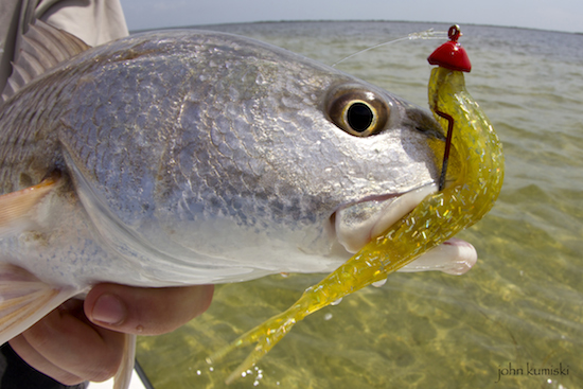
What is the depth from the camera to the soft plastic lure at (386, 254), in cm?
13.1
